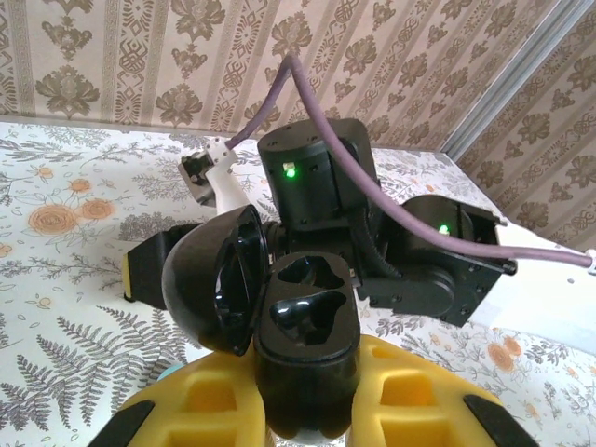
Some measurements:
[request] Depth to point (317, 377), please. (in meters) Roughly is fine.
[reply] 0.06 metres
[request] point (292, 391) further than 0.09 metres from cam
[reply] No
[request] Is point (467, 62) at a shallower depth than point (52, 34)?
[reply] No
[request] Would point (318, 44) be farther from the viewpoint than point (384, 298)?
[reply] Yes
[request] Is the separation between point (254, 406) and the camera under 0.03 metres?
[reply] No
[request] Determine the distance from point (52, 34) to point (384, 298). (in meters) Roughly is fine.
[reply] 0.46 metres
